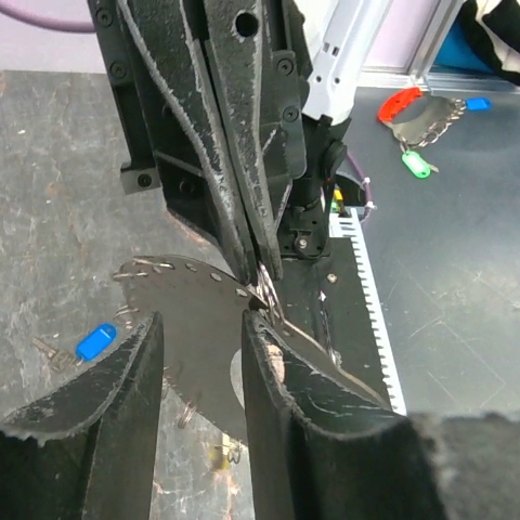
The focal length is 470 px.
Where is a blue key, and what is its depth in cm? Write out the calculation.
Location: (102, 336)
Endpoints: (79, 358), (113, 326)
Apparent span = √((113 - 79)² + (358 - 326)²) = 47 px
Physical span ≈ 4.7 cm
Depth = focal length · physical span / apparent span = 470 · 4.7 / 47 = 47.0 cm
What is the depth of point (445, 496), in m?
0.031
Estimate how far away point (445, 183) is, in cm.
65.3
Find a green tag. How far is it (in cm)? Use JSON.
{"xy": [420, 168], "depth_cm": 66.1}
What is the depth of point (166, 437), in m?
0.440
